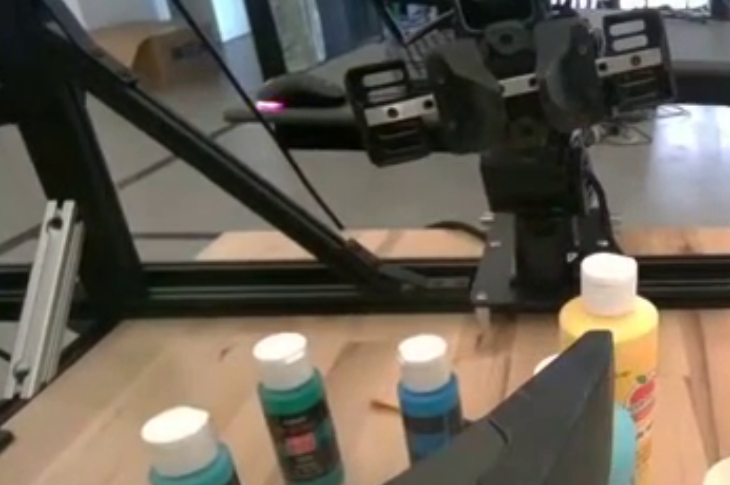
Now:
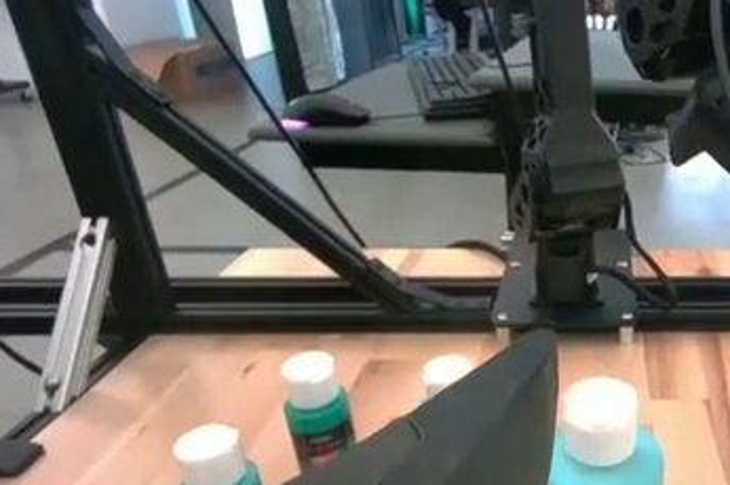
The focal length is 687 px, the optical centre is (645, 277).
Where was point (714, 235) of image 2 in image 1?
[698, 212]
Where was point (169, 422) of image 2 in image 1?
[142, 407]
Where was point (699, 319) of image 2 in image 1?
[680, 296]
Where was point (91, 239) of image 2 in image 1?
[58, 222]
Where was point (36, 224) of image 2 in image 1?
[10, 211]
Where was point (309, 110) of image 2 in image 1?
[284, 91]
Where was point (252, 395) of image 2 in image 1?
[226, 378]
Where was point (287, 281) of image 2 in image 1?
[263, 264]
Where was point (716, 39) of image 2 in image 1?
moved
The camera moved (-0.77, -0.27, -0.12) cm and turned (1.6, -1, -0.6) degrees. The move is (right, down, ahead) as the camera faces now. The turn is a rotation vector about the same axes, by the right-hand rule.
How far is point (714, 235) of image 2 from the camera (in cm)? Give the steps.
In image 1: (698, 212)
Lens distortion: small
Without the rotation = (698, 212) rotated by (-1.6, 1, 0.6) degrees = (711, 232)
Shift in x = 711 − 714 = -3 px, too small to triangulate
Estimated depth ≈ 312.5 cm
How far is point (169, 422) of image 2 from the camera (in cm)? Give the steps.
In image 1: (142, 407)
Lens distortion: too large to triangulate
Estimated depth ≈ 48.3 cm
